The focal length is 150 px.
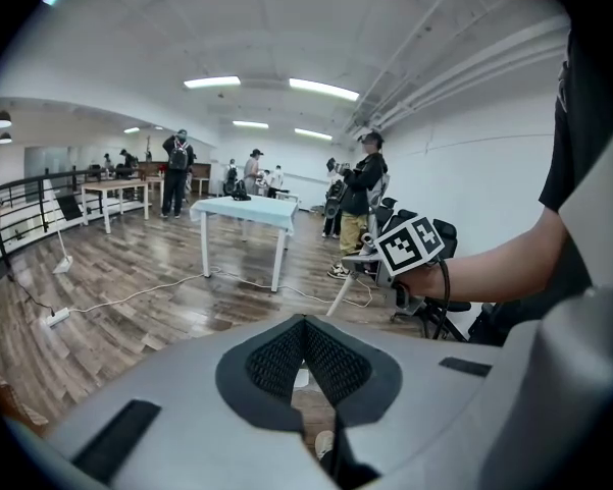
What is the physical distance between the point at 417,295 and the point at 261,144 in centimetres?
664.4

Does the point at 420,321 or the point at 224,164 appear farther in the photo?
the point at 224,164

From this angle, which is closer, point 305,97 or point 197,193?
point 305,97

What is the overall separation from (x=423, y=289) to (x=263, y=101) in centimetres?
551.7

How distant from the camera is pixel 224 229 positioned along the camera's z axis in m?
2.682

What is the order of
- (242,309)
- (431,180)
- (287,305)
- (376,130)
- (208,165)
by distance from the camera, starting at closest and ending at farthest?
(242,309)
(287,305)
(431,180)
(376,130)
(208,165)

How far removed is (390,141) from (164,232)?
199.14 inches

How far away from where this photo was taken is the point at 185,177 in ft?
7.997

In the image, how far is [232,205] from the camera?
1.166 metres

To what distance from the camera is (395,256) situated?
217 millimetres

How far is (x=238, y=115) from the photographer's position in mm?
4211

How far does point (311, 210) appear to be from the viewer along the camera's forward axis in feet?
20.585

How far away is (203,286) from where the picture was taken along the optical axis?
1242 millimetres

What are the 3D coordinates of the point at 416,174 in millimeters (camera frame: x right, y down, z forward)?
(1945, -1221, 2244)

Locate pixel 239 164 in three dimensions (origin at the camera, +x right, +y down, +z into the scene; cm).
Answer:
(-268.7, -322.8, 542.4)

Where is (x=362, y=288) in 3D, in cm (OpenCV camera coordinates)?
(69.1, 54.3, 181.9)

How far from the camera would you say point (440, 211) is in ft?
5.748

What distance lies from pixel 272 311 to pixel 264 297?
0.572 feet

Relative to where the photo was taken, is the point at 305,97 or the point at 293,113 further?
the point at 293,113

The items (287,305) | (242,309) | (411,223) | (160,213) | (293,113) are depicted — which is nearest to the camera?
(411,223)

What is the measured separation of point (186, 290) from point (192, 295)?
93mm

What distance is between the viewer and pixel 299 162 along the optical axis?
5.521m

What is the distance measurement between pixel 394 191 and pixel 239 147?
5.736 m
